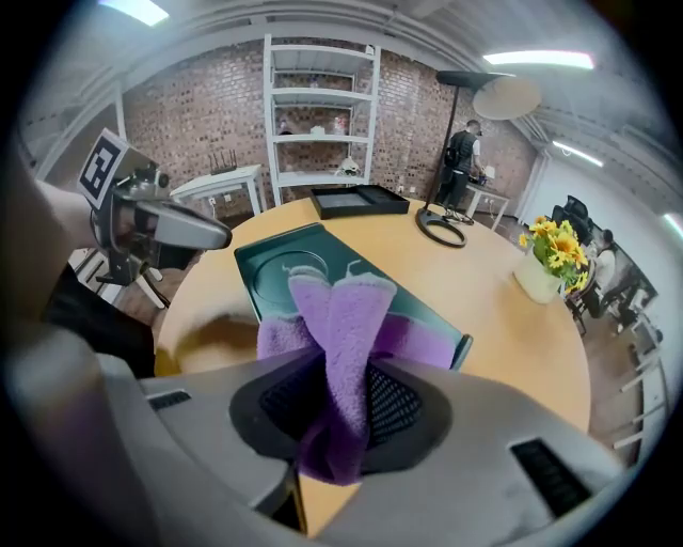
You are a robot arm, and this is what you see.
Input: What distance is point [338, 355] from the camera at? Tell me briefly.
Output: Looking through the camera, point [338, 355] is about 0.08 m away.
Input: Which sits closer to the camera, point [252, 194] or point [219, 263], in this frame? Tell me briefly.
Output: Between point [252, 194] and point [219, 263], the lens is nearest to point [219, 263].
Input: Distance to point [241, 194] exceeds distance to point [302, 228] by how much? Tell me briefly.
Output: The difference in camera distance, point [241, 194] minus point [302, 228], is 1.71 m.
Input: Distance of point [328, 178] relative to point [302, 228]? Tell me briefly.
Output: Taking depth into account, point [302, 228] and point [328, 178] are 1.62 m apart.
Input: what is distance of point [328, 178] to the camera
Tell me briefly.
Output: From where the picture was taken, point [328, 178] is about 1.57 m away.
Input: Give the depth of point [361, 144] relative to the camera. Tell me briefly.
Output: The depth of point [361, 144] is 1.96 m.
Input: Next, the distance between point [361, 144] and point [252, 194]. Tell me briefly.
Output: Point [361, 144] and point [252, 194] sit about 1.69 m from each other.
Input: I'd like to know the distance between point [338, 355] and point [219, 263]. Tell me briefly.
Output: Between point [338, 355] and point [219, 263], the distance is 0.34 m.
